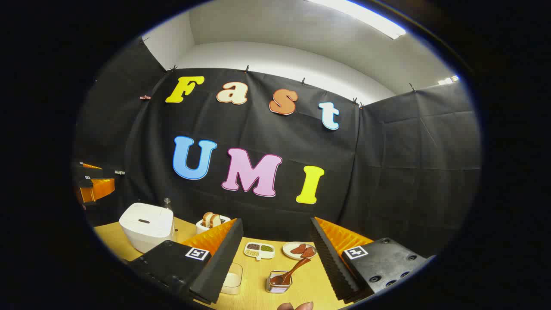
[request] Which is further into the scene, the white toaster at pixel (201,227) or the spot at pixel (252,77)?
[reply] That's the spot at pixel (252,77).
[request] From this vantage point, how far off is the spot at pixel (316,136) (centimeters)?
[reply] Looks like 101.7 centimetres.
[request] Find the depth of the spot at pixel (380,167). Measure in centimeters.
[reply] Depth: 79.7 centimetres.
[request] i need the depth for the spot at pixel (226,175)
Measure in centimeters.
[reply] About 86.2 centimetres from the camera.
